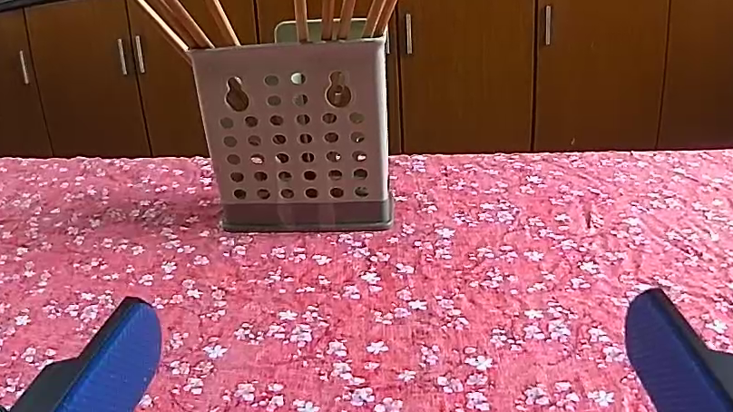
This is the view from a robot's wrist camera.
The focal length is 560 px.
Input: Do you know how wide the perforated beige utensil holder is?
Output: about 0.126 m
